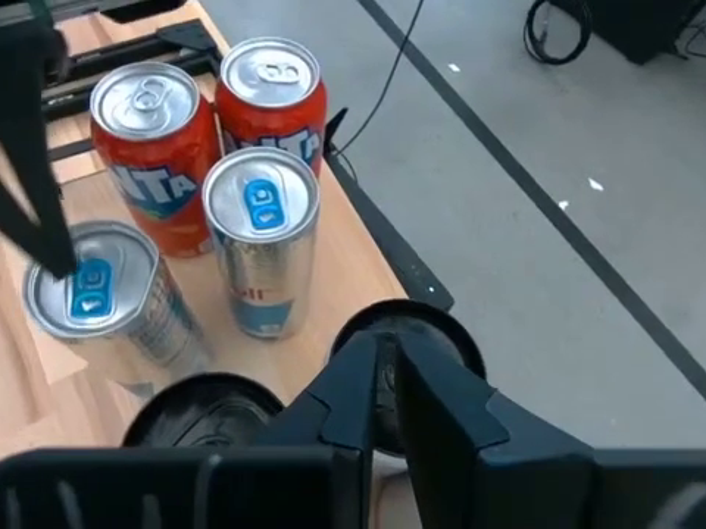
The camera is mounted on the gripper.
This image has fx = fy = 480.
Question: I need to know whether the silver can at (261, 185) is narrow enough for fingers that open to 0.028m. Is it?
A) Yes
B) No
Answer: B

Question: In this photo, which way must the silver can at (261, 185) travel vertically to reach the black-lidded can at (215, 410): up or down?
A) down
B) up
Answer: A

